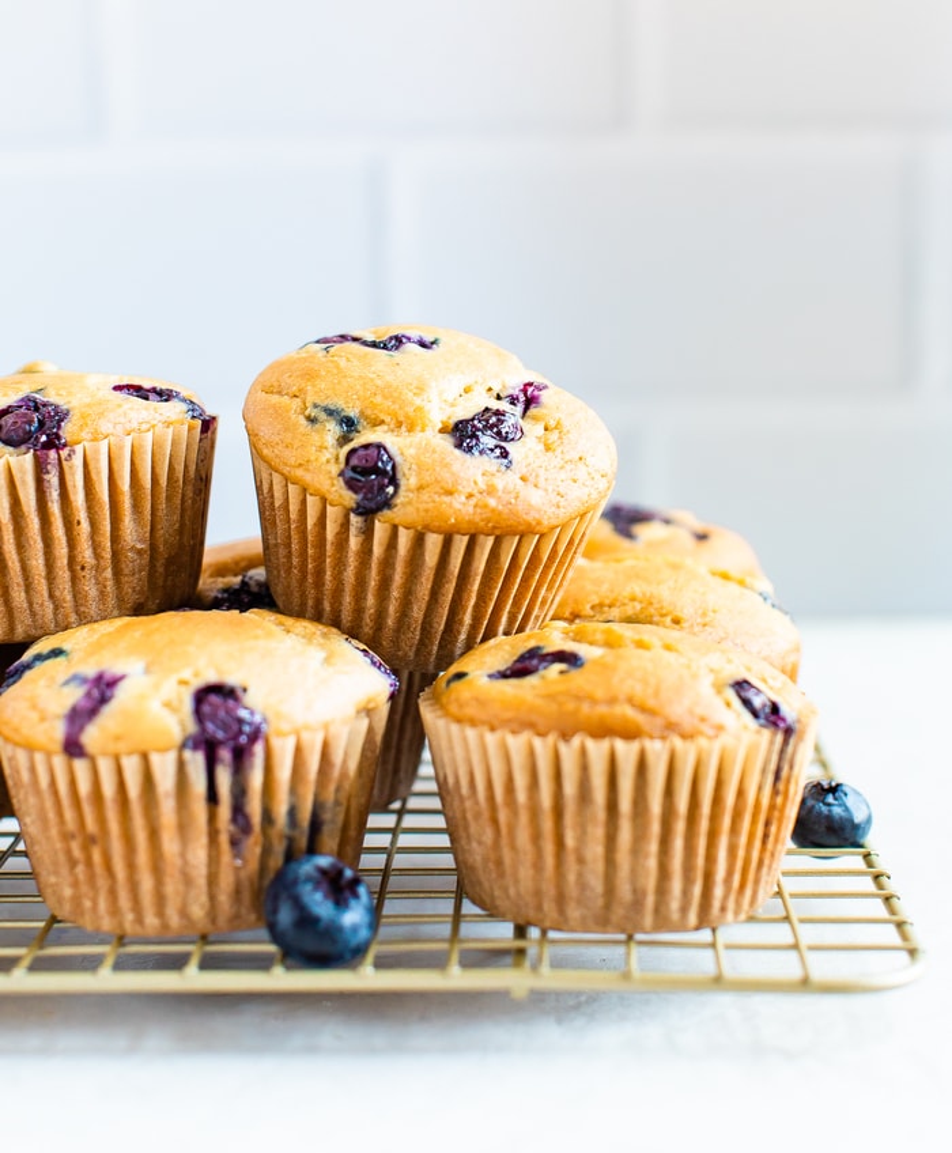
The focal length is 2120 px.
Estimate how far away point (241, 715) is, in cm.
37.3
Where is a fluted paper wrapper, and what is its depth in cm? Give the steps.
Pixel: (615, 823)
Opposite edges: (446, 815), (789, 834)
Size in pixels = sqrt((789 - 446)^2 + (834 - 815)^2) = 344 px
Real size ≈ 6.1 cm
Distance = focal length * real size / size in pixels = 2120 * 6.1 / 344 = 37.6 cm
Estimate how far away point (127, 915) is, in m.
0.380
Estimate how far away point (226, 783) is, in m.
0.371
